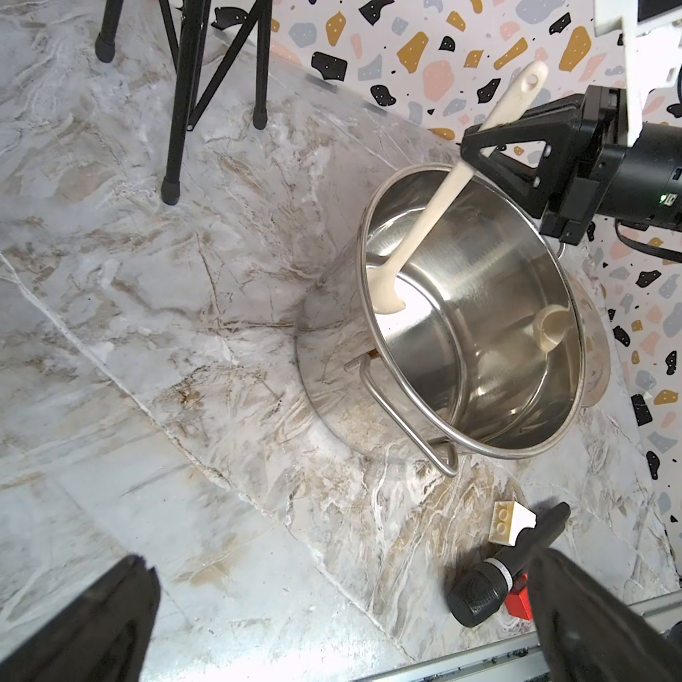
**The distance from the gripper fingertips to the cream-white ladle-like spoon at pixel (522, 93) is what?
[1] 0.140 metres
[2] 0.301 metres
[3] 0.065 metres**
[2]

**For the steel pot at pixel (442, 375), what's the left/right correction for the gripper?
[1] right by 0.133 metres
[2] left by 0.133 metres**
[1]

**From the fingertips, how far forward (along the gripper axis) is the steel pot at pixel (442, 375)?
[1] 0.385 metres
[2] 0.081 metres
[3] 0.836 metres
[4] 0.177 metres**
[1]

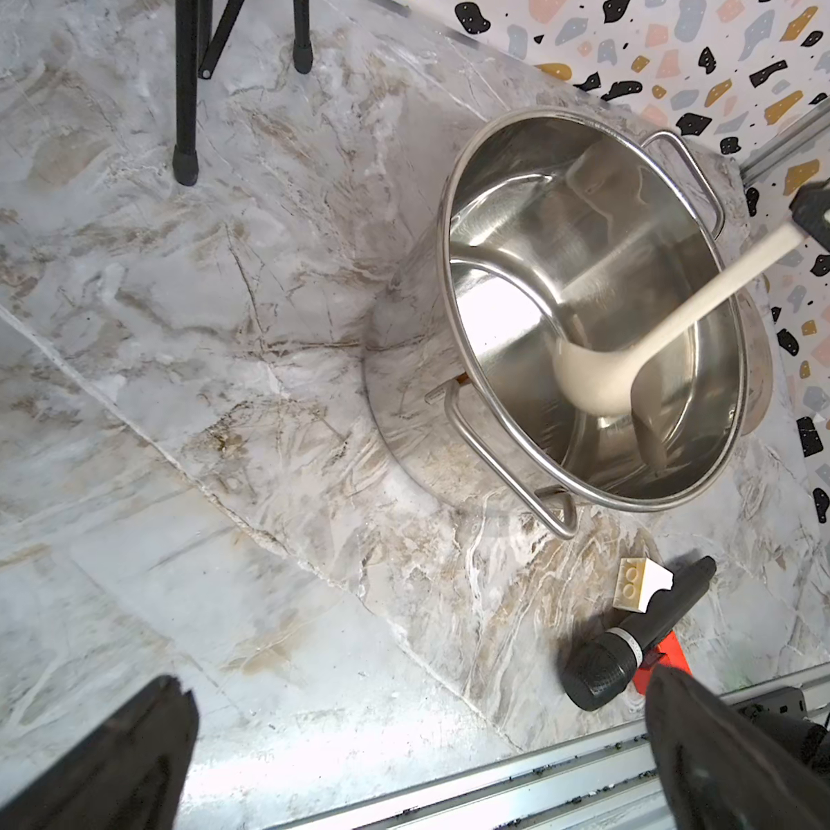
**The distance from the gripper fingertips to the cream-white ladle-like spoon at pixel (597, 375) is what?
[1] 0.360 metres
[2] 0.553 metres**
[1]

**For the steel pot at pixel (564, 246), what's the left/right correction for the gripper?
[1] right by 0.141 metres
[2] left by 0.141 metres**
[1]

**From the fingertips, how far forward (along the gripper axis) is the steel pot at pixel (564, 246)?
[1] 0.115 metres
[2] 0.421 metres
[3] 0.060 metres
[4] 0.220 metres**
[2]

